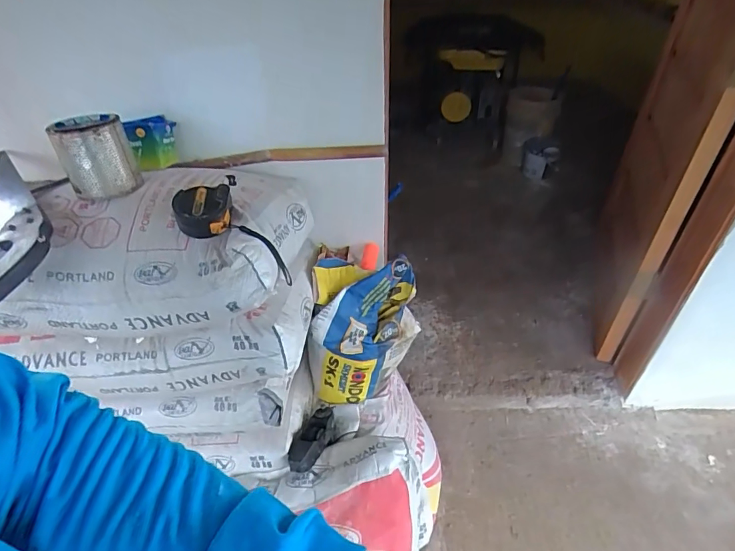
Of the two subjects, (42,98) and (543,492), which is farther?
(543,492)

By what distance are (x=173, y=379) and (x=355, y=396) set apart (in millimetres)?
412

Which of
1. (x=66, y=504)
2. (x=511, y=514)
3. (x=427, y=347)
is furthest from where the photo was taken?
(x=427, y=347)

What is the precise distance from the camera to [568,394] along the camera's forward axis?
4.870 feet

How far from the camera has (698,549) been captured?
45.73 inches

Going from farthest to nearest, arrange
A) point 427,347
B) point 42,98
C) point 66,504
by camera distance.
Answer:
point 427,347
point 42,98
point 66,504

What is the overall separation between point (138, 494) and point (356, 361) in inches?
25.71

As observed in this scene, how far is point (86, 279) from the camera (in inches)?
24.67

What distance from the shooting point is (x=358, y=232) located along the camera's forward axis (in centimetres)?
106.9

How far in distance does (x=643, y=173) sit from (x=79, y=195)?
158.2 cm

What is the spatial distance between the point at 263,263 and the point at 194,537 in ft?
1.35

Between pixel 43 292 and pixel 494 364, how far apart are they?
135.4cm

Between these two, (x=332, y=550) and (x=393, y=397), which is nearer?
(x=332, y=550)

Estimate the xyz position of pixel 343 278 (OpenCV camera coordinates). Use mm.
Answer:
(-50, 6, 920)

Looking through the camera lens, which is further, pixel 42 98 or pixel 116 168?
pixel 42 98

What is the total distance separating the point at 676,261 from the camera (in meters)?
1.22

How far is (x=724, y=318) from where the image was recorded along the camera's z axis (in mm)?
1228

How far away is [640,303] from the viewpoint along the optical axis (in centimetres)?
133.4

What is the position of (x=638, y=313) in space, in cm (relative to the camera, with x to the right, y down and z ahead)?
(82.5, 11.4, 134.8)

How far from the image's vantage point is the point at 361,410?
100.8cm

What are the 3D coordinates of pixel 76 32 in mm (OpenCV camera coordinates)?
(-519, -434, 792)

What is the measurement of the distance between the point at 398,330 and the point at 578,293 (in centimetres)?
119.5

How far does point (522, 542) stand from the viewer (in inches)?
47.79
